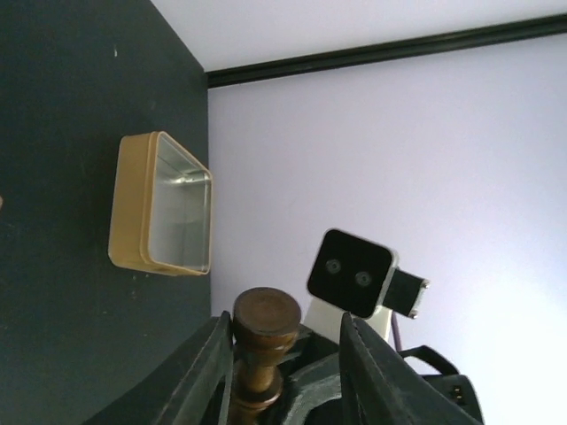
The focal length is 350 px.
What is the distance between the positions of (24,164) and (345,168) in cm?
57.6

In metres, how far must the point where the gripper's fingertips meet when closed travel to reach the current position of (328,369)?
0.05

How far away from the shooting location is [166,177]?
583 millimetres

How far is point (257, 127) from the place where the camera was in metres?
0.82

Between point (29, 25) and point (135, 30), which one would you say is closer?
point (29, 25)

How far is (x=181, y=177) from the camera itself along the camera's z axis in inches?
24.20

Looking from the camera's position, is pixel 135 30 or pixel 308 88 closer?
pixel 135 30

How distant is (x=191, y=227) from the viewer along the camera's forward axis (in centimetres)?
61.2

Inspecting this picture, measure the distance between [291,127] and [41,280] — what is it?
1.939ft

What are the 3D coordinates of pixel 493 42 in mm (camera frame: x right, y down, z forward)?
(439, -362, 723)

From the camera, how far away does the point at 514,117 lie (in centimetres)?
69.9

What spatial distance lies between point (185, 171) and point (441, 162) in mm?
511

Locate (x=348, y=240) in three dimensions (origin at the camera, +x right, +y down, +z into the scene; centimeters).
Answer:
(3.6, 1.4, 19.5)

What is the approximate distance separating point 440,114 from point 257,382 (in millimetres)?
765

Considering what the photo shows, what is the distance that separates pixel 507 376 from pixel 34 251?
30.23 inches

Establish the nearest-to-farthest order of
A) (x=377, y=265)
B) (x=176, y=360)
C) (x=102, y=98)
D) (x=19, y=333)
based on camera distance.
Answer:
(x=176, y=360)
(x=377, y=265)
(x=19, y=333)
(x=102, y=98)

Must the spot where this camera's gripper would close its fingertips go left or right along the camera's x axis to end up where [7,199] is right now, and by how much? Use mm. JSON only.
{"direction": "left", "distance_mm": 250}

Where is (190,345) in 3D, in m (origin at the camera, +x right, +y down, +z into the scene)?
(-0.019, 0.027, 0.071)

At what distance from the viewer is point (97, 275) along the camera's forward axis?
1.350 feet

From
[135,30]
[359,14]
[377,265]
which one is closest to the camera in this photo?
[377,265]

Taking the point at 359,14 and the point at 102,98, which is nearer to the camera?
the point at 102,98

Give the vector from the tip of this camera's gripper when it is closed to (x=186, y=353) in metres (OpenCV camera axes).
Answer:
(-0.020, -0.006, -0.028)

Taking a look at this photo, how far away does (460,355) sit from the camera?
0.66 metres

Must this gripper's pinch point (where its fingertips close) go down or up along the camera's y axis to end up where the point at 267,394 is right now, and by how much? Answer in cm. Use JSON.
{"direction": "down", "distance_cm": 1.9}

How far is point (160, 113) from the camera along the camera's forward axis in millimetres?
582

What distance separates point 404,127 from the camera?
0.75 meters

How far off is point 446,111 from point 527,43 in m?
0.21
